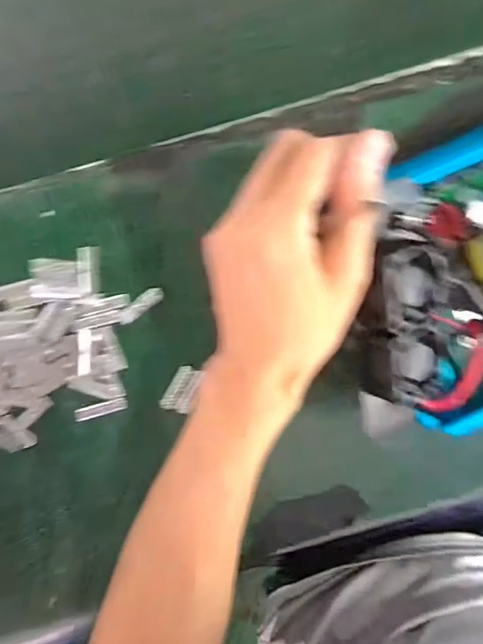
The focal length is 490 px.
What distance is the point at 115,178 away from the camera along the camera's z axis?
1.012ft

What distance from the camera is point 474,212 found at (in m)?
0.28

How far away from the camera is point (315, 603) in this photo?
437mm

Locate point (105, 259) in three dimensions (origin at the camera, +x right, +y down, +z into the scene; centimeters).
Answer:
(-8.8, -4.0, 31.7)

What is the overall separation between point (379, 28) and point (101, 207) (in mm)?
1015

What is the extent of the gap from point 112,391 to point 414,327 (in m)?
0.19

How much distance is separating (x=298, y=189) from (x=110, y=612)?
0.25m

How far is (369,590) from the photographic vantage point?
1.401ft

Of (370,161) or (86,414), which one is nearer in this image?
(370,161)

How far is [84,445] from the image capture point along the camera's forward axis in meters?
0.32

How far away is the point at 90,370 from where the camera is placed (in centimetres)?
32.0

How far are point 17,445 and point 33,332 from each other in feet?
0.25

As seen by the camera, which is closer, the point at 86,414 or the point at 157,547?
the point at 157,547

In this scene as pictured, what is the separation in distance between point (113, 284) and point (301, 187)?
0.15 meters

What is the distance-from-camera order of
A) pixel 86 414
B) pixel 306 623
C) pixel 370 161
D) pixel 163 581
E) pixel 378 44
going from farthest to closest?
pixel 378 44
pixel 306 623
pixel 86 414
pixel 163 581
pixel 370 161

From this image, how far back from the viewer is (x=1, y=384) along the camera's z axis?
0.32 metres

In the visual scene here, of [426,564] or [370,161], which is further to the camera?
[426,564]

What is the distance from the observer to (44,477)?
32.2 centimetres

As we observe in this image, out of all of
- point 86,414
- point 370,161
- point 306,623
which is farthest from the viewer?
point 306,623

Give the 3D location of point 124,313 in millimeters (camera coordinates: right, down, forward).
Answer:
(-76, -5, 321)

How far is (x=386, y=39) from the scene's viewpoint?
1.10 m

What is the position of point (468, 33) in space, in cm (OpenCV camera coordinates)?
(50.0, -63.5, 108.0)

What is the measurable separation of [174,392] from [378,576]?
26.6 centimetres
